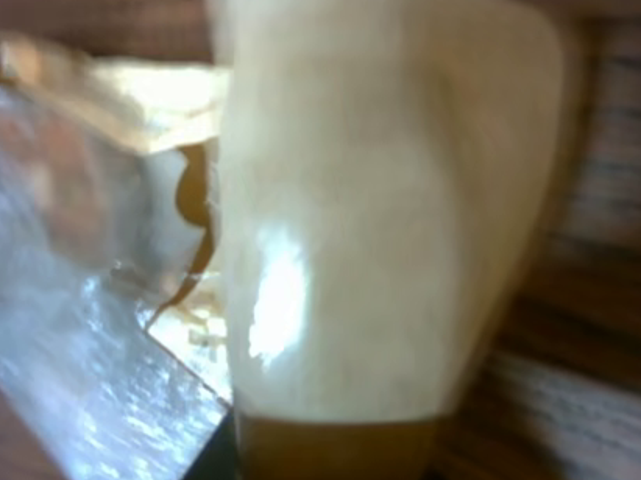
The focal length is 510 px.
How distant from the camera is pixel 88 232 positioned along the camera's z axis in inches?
5.59

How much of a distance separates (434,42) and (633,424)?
77mm

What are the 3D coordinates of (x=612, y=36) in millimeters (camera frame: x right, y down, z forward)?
(45, -32, 77)

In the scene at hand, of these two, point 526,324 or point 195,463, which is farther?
point 526,324

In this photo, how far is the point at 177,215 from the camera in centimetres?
12.9

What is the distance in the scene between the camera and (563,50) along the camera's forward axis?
81mm

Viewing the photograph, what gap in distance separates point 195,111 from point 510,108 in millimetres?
72

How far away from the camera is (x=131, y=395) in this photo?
15.9 centimetres

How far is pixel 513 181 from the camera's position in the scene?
8.8 centimetres

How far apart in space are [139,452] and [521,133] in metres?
0.154

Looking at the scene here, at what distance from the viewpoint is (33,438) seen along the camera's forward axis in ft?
0.730

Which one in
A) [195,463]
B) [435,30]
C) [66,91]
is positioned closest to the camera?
[195,463]

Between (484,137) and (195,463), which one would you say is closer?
(195,463)

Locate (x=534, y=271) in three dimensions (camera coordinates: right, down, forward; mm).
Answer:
(39, 6, 92)

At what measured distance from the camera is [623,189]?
8.1cm

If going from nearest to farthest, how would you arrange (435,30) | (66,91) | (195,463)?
(195,463)
(435,30)
(66,91)

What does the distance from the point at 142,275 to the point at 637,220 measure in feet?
0.386

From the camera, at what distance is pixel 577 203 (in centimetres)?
8.5

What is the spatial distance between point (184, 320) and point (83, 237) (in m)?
0.038

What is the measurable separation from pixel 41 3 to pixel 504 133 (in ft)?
0.442

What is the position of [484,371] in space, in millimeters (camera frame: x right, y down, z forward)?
(33, 27, 103)

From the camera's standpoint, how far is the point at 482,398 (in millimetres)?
104
